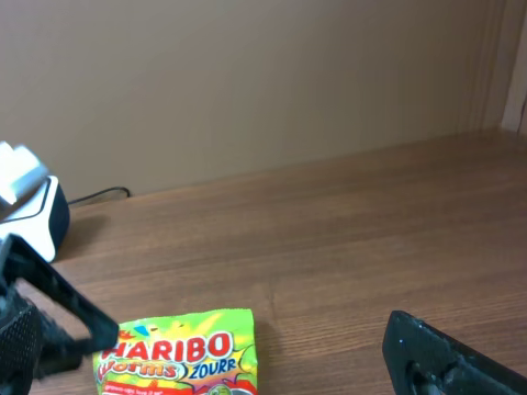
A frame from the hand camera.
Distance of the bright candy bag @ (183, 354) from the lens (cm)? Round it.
28
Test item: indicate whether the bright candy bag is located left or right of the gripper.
left
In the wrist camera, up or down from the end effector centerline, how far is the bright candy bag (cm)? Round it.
16 down
